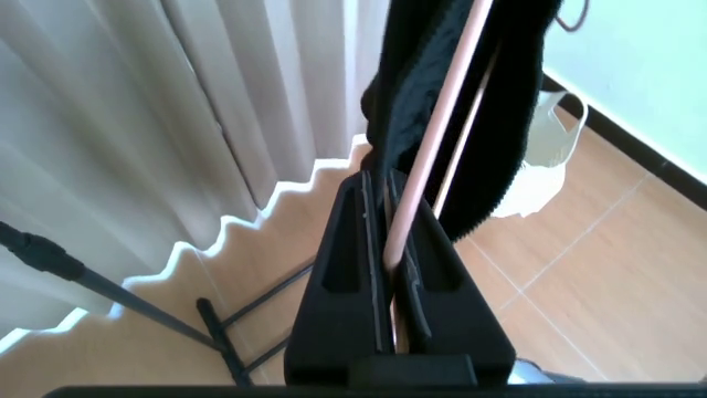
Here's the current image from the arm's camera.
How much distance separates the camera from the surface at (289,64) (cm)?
90.6 cm
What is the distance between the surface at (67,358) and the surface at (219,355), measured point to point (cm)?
47.6 cm
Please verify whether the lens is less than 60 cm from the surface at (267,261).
No
